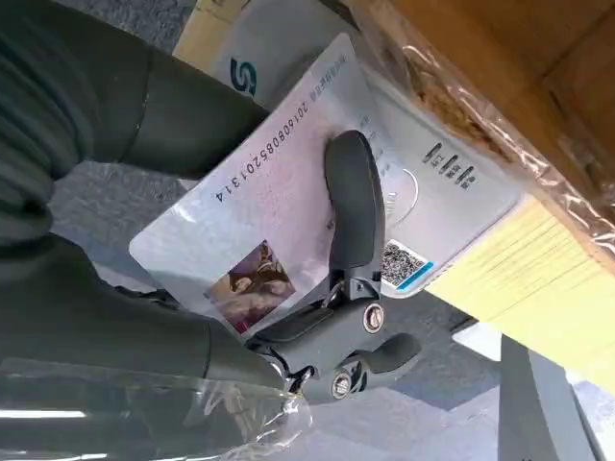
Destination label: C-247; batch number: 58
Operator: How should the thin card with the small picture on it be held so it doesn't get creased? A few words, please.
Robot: Gently, by its edges, without bending
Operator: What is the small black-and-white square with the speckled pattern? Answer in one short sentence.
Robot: It is a QR code.
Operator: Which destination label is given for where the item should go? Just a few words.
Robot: C-247
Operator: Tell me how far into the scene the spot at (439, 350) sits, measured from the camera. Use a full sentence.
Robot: The spot at (439, 350) is at a depth of 154.7 cm.
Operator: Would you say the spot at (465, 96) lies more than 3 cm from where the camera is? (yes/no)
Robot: Yes
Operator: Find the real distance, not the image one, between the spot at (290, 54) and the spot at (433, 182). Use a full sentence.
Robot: The spot at (290, 54) and the spot at (433, 182) are 6.8 cm apart.
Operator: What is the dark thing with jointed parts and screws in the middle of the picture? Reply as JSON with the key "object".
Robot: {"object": "robot gripper finger"}
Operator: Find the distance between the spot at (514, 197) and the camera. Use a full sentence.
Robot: The spot at (514, 197) is at a depth of 15.5 cm.
